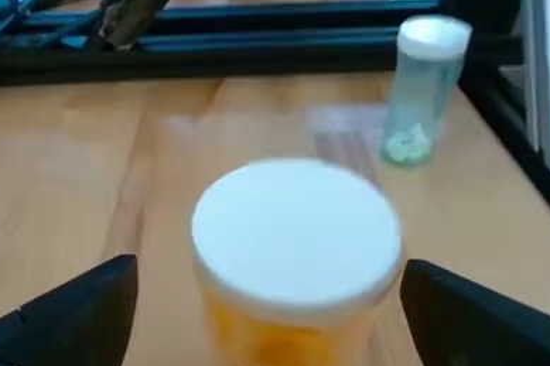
Suppose the white cap near [296, 297] leans over sideways onto the teal bottle near [423, 88]. Which side of the white cap near [296, 297] should be propped, right or left, camera's view?
right
To slide the teal bottle near [423, 88] away from the white cap near [296, 297], which way should I push it, right or left, from the camera's view?
right
With fake shallow focus locked on the nearest part of the scene, which of the white cap near [296, 297] or the teal bottle near [423, 88] would look softer?
the teal bottle
Would a depth camera at this viewpoint give the white cap near [296, 297] a lesser depth reading than the teal bottle near [423, 88]?
yes
Scanning this photo from top to bottom, which do you reach first, the teal bottle near [423, 88] or the white cap near [296, 297]?
the teal bottle
